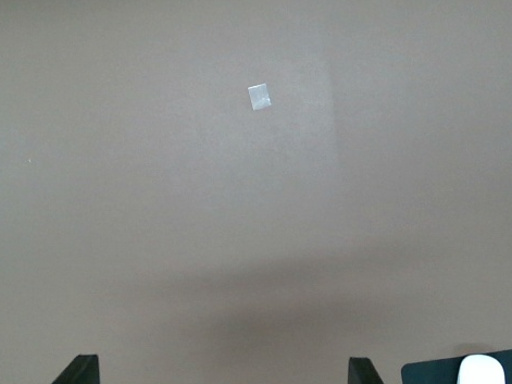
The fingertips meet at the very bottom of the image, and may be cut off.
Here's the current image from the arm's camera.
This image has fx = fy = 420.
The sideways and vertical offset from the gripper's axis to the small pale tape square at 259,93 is 1 in to the right and 7 in up.
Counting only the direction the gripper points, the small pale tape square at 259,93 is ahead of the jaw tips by 16 in.
